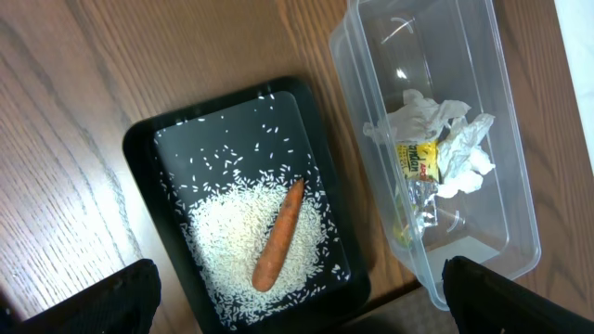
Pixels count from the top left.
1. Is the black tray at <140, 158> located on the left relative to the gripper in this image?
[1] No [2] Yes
[2] Yes
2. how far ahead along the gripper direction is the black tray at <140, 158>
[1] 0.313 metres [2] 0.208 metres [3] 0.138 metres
[2] 0.208 metres
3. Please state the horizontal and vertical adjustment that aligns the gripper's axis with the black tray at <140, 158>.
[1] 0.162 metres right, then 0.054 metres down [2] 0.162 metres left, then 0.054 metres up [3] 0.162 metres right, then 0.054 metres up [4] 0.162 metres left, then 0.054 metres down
[4] 0.162 metres left, then 0.054 metres down
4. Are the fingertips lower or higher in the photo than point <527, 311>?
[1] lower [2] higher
[2] higher
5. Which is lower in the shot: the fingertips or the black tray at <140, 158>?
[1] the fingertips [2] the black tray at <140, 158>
[1] the fingertips
